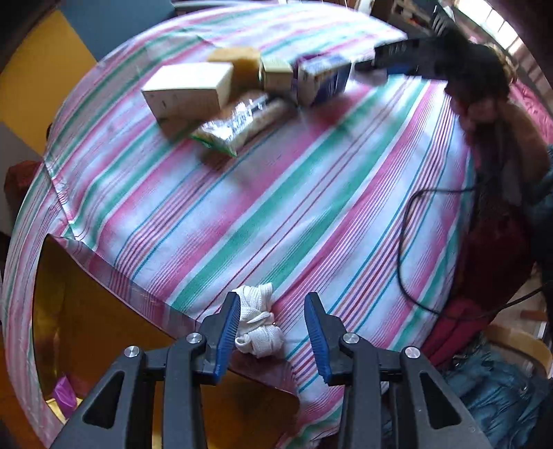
What's the camera depth reading for the spot at x=238, y=177? (in inches) 7.7 in.
Let me know the depth of the spot at x=330, y=64. (in inches) 6.6 in.
Tell me the distance from the viewpoint to the spot at x=318, y=283. (in inches) 7.0 in.
How far is the spot at x=330, y=64 located from the spot at x=251, y=290? (in inches) 9.7 in.
What's the distance from my viewpoint to the spot at x=319, y=130? (in inches) 8.2 in.
